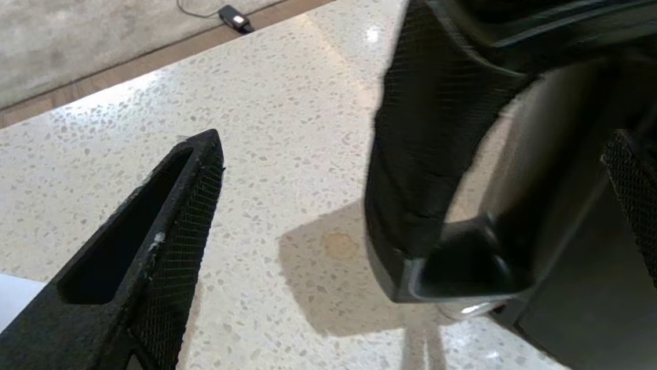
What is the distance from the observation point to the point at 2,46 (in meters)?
1.651

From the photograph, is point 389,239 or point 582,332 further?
point 582,332

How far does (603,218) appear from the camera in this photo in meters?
0.142

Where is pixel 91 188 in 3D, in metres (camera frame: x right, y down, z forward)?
(-0.129, 0.002, 0.288)

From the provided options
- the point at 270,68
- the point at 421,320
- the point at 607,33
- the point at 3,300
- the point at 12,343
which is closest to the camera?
the point at 12,343

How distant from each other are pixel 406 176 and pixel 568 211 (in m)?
0.057

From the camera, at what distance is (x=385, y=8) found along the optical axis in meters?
0.354

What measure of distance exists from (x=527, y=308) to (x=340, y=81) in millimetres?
180

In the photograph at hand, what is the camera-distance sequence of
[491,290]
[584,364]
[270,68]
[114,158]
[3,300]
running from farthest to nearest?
[270,68], [114,158], [3,300], [584,364], [491,290]

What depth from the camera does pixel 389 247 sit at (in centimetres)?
14.7

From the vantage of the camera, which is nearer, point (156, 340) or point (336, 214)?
point (156, 340)

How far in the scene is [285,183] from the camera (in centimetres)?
27.9

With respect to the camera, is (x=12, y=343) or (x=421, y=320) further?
(x=421, y=320)

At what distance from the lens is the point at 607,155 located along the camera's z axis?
120 millimetres

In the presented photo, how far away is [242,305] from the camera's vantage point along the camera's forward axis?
0.242 metres

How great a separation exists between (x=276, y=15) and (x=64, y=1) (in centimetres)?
73.5

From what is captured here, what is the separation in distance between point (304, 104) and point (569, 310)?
0.624 ft

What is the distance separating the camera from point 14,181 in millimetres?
296

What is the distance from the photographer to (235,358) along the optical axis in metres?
0.229

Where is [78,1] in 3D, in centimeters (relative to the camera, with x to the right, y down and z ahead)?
(-84.2, -62.3, 175.6)

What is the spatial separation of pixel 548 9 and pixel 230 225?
0.680ft

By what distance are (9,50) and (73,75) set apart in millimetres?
256

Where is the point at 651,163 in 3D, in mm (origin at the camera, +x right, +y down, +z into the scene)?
(64, -4, 96)
